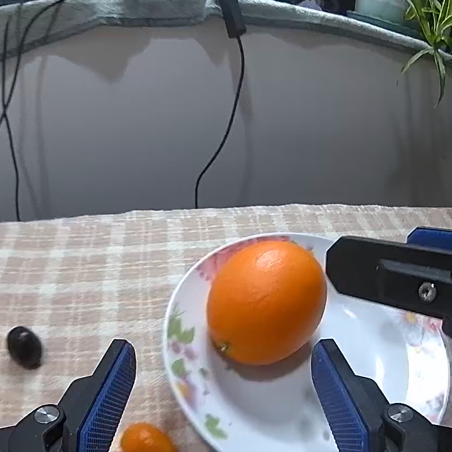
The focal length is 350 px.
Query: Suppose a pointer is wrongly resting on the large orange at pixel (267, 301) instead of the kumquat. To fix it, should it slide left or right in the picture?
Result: left
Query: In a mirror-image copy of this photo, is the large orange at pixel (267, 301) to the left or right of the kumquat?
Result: left
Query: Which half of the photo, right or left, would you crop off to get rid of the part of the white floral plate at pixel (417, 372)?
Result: right
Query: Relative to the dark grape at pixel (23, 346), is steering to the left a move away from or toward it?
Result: toward
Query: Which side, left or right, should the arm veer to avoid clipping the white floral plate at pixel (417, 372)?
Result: left
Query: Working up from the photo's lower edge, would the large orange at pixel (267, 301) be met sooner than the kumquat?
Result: no
